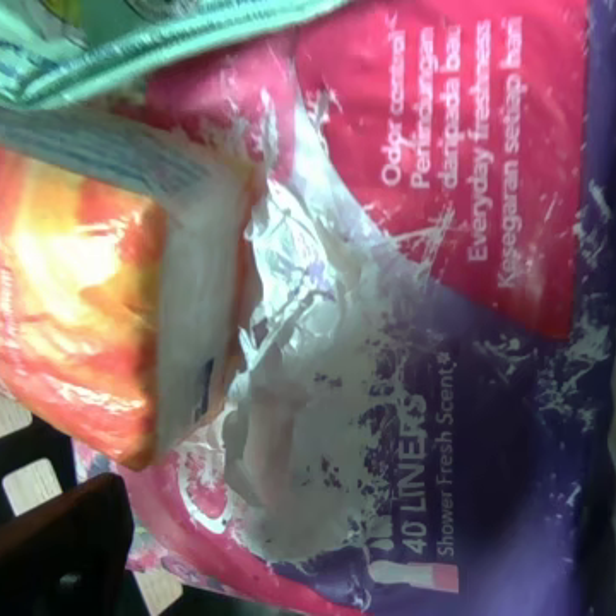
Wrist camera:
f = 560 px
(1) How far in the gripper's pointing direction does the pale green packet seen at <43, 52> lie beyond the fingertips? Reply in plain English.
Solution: I'd say 1.9 cm.
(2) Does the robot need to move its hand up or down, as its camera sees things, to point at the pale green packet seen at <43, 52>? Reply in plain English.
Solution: The gripper should go up.
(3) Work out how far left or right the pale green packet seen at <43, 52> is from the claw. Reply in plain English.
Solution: From here, 5.1 cm to the left.
